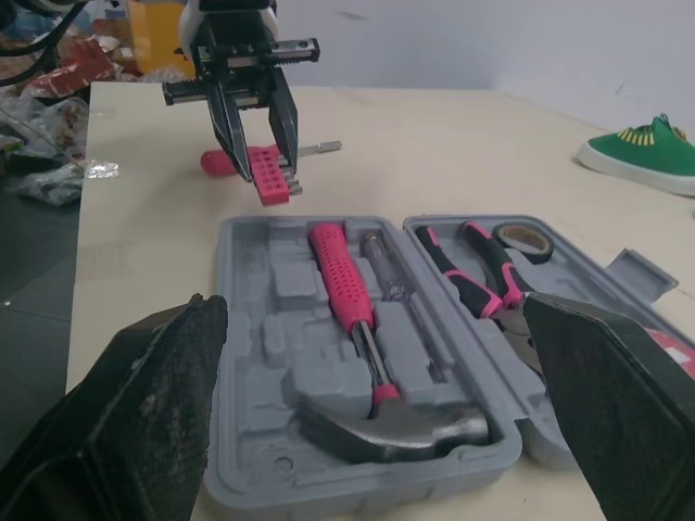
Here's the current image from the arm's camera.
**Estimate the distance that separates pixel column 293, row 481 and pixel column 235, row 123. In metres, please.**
0.199 m

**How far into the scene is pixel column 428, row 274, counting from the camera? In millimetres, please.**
252 mm

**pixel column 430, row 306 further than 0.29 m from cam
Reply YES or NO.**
NO

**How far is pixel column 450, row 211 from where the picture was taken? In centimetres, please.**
36.9 cm

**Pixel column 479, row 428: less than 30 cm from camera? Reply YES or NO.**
YES

